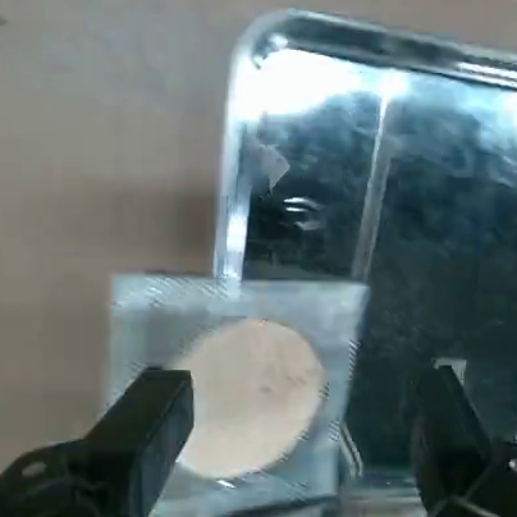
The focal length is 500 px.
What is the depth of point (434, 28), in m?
0.25
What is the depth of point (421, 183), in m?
0.26
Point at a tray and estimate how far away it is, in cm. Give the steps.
Pixel: (440, 172)
Edge pixels: (353, 477), (444, 39)
Span in pixels = sqrt((444 - 353)^2 + (477 - 39)^2) = 447 px
Actual span ≈ 24.3 cm
Depth = focal length * actual span / span in pixels = 500 * 24.3 / 447 = 27.2 cm
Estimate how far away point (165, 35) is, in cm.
22.8
